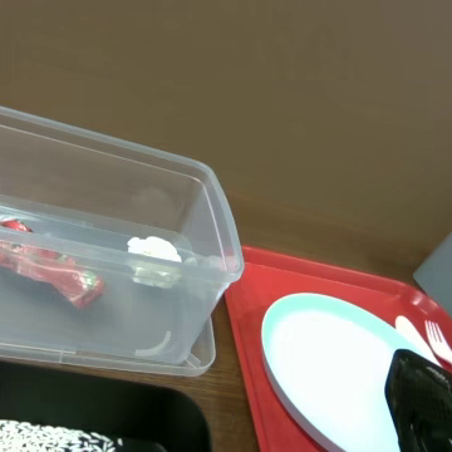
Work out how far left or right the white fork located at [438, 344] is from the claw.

right by 26.9 cm

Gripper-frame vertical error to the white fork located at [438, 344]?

down by 23.7 cm

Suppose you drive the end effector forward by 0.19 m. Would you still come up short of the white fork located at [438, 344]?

yes

